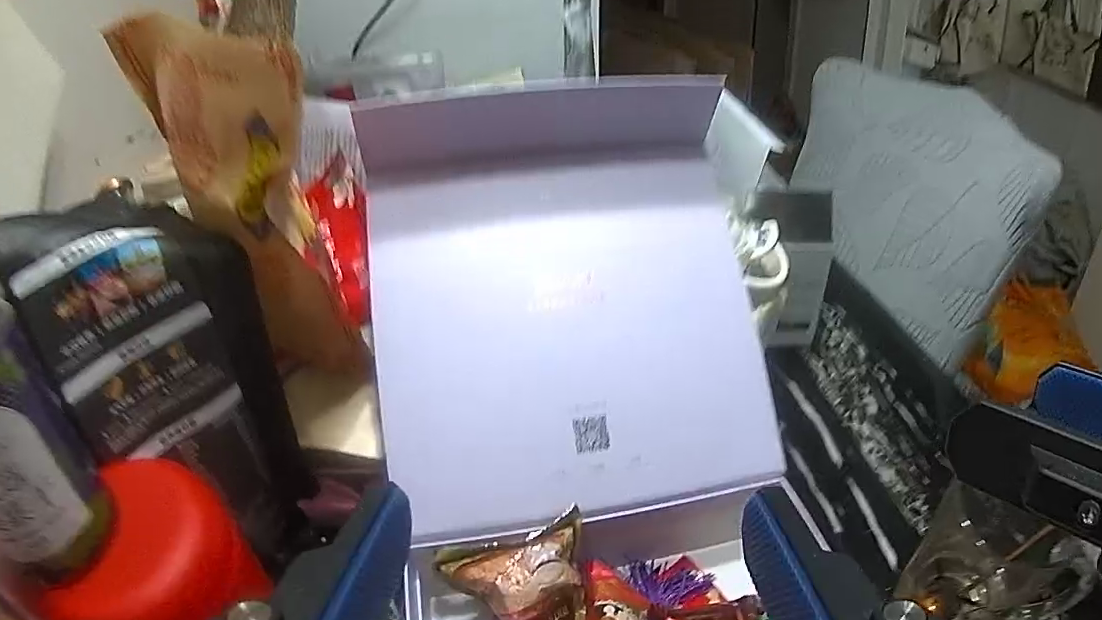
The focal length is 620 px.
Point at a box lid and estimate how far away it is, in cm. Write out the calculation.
Pixel: (564, 334)
Edges: (526, 91), (594, 515)
Apparent size = sqrt((594 - 526)^2 + (515 - 91)^2) = 429 px
Real size: about 24.2 cm
Depth = focal length * real size / apparent size = 620 * 24.2 / 429 = 35.0 cm
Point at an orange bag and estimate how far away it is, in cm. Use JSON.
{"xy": [1031, 334], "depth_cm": 119.7}
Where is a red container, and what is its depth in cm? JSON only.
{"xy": [175, 560], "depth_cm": 18.6}
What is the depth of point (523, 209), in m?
0.364
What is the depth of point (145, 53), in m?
0.246
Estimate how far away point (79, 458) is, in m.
0.171
